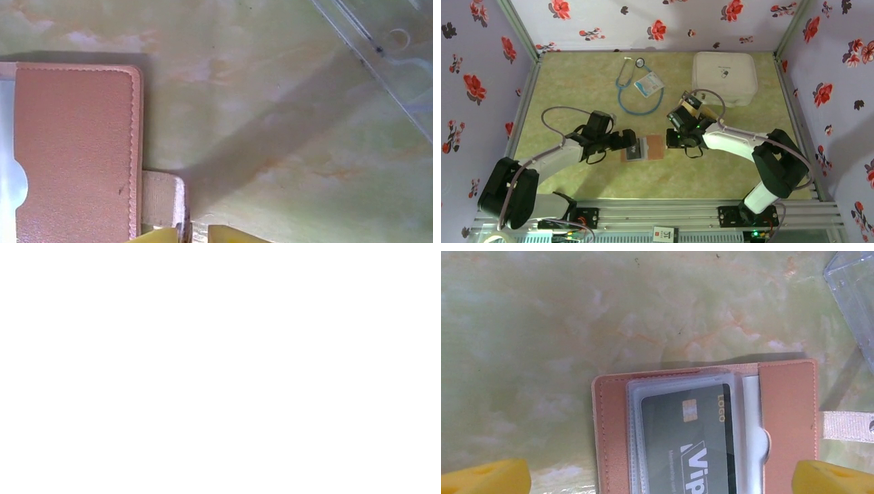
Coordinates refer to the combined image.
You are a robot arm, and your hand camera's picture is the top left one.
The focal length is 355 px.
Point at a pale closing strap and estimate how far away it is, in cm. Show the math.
Location: (164, 199)
Endpoints: (142, 225), (190, 225)
Apparent size = 190 - 142 = 48 px
Actual size ~ 2.0 cm
Distance from the camera = focal length * actual size / apparent size = 355 * 2.0 / 48 = 14.8 cm
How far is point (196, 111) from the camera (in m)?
0.133
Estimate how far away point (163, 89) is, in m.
0.136
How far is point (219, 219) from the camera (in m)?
0.133
